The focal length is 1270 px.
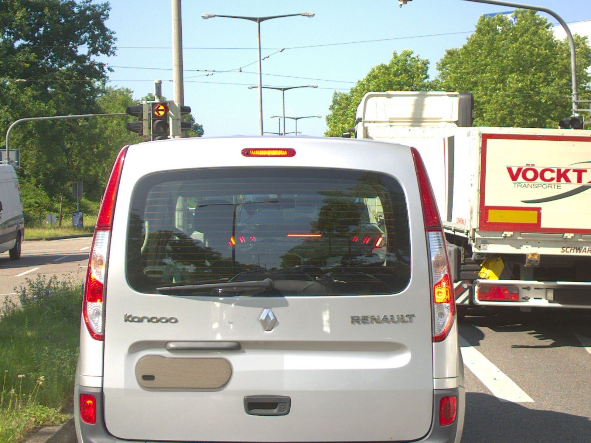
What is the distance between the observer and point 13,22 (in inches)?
2720

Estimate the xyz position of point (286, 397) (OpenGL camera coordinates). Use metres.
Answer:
(-0.04, -0.74, -5.37)

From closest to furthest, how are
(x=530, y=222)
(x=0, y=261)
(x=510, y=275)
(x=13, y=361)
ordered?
(x=13, y=361) < (x=530, y=222) < (x=510, y=275) < (x=0, y=261)

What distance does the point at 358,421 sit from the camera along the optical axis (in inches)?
209

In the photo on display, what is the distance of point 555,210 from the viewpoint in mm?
12675

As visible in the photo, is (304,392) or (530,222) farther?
(530,222)

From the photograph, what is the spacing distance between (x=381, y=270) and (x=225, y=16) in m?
54.6

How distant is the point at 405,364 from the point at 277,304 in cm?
61

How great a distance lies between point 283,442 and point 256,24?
182 feet

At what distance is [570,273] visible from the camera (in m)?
16.1

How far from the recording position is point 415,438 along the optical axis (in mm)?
5372

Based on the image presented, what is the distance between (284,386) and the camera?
5.31 meters

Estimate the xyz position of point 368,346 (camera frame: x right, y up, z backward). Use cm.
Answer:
(31, -52, -535)

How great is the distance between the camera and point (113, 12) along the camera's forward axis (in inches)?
2992

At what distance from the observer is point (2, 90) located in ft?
219

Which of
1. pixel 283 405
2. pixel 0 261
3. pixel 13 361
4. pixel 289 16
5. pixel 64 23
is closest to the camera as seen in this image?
pixel 283 405

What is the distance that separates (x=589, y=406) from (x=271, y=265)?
14.1ft

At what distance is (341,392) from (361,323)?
31 centimetres

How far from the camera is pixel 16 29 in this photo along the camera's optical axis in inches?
2704

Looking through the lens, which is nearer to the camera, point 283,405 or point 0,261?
point 283,405

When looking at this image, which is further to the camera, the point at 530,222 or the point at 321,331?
the point at 530,222

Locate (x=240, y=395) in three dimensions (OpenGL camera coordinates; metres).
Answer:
(-0.24, -0.75, -5.53)

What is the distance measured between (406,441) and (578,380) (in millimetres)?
6214
